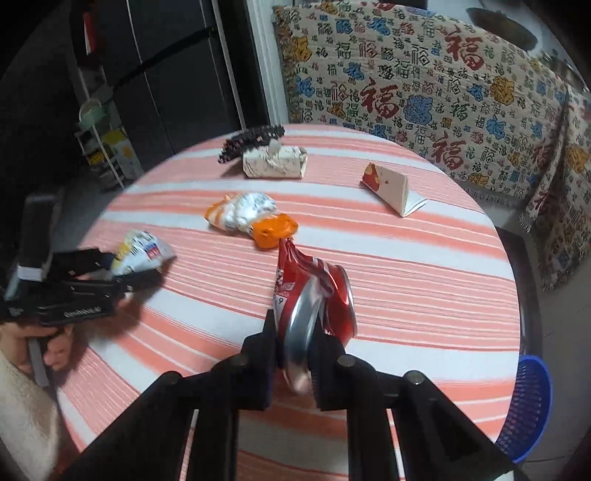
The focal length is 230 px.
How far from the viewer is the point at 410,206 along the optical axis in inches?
9.50

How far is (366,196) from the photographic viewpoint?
0.263 m

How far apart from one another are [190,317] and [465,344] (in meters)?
0.245

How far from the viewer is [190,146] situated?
2.839 ft

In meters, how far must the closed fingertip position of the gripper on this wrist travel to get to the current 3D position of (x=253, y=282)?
0.084

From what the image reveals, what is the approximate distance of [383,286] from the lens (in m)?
0.187

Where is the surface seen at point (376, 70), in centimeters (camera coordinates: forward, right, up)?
(44.0, 23.5, 51.3)

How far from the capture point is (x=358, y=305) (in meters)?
0.180

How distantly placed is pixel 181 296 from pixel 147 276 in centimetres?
4.0

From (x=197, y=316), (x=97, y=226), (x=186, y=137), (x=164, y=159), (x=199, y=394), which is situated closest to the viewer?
(x=199, y=394)

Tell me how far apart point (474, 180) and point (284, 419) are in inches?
32.97

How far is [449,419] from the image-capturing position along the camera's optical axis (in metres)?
0.041

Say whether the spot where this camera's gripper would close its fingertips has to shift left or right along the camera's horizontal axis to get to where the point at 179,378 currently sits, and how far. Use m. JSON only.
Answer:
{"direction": "left", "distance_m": 0.038}

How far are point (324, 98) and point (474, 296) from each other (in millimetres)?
672

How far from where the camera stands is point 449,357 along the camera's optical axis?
13.7cm

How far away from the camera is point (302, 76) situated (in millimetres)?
535

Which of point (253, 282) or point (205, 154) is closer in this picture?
point (253, 282)

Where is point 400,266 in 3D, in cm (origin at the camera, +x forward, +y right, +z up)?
(19.7, 10.3, -1.1)

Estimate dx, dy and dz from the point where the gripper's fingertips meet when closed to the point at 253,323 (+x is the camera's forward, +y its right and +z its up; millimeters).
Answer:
(51, -33, -19)

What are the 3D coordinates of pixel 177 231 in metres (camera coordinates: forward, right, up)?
(0.264, -0.147, 0.032)

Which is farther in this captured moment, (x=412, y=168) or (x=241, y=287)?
(x=412, y=168)

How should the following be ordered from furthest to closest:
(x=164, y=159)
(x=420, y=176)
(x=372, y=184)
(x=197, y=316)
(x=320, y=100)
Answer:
(x=164, y=159), (x=320, y=100), (x=420, y=176), (x=372, y=184), (x=197, y=316)

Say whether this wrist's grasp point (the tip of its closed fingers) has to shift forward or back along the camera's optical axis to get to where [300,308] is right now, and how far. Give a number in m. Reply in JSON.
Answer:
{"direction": "back", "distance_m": 0.037}

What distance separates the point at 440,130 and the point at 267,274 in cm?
67.7

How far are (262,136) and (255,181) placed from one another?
0.066 m

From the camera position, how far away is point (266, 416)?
132 millimetres

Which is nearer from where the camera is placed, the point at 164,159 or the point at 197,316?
the point at 197,316
